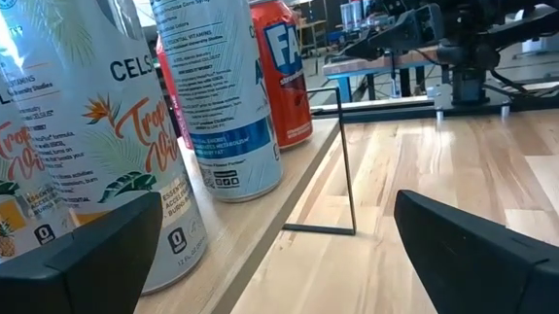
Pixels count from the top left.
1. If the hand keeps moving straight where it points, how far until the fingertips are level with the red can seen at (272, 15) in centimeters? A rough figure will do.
17 cm along the approach axis.
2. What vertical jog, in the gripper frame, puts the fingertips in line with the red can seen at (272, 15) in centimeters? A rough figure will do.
7 cm up relative to the gripper axis.
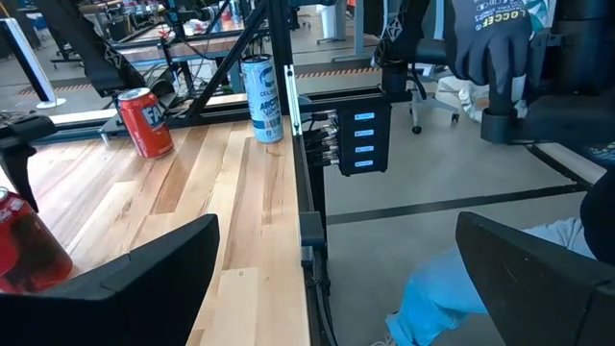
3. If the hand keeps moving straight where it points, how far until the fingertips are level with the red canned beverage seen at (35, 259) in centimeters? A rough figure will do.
19 cm along the approach axis.
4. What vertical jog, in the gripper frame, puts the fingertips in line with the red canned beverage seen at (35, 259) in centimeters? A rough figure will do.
15 cm down relative to the gripper axis.
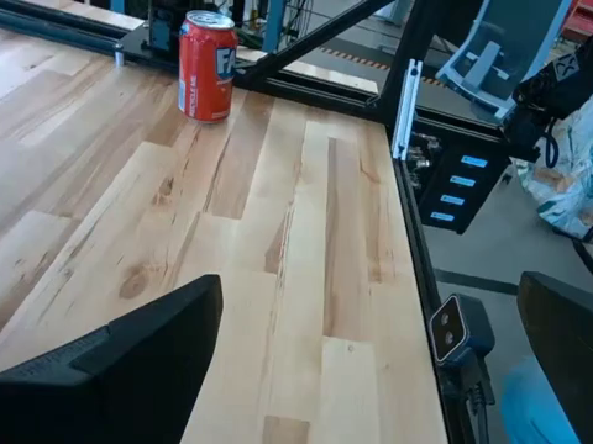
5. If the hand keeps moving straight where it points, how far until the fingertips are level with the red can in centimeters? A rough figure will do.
41 cm along the approach axis.
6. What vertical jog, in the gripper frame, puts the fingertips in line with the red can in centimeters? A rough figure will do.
10 cm up relative to the gripper axis.
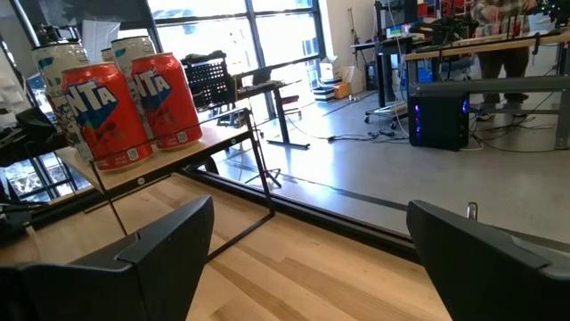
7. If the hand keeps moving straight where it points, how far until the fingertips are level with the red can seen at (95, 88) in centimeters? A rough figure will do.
22 cm along the approach axis.
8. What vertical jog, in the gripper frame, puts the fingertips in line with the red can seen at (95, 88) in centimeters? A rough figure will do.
2 cm up relative to the gripper axis.
